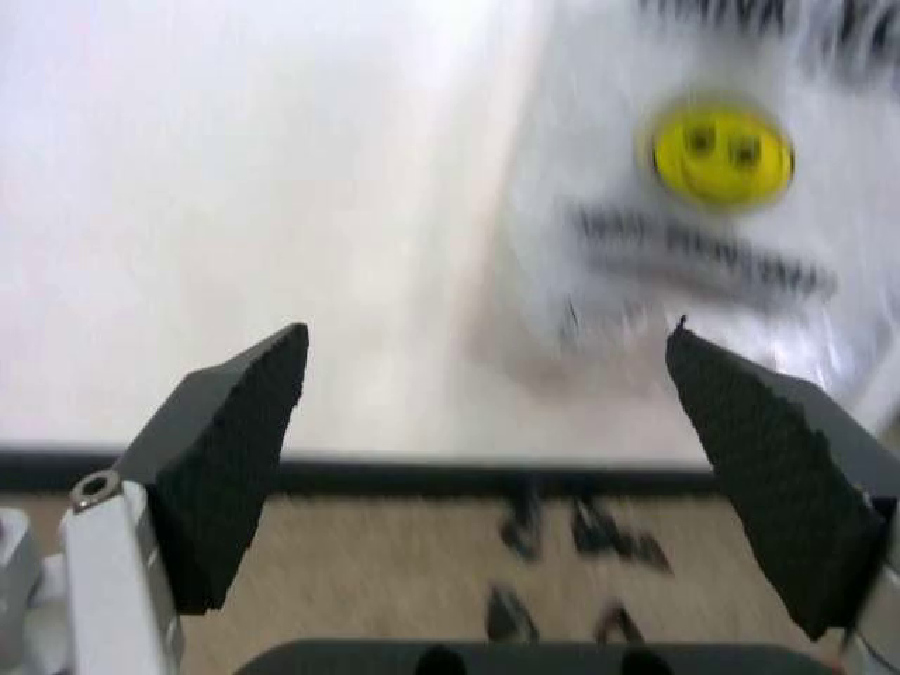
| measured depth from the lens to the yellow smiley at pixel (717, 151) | 36.0 cm |
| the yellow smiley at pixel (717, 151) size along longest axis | 10.5 cm |
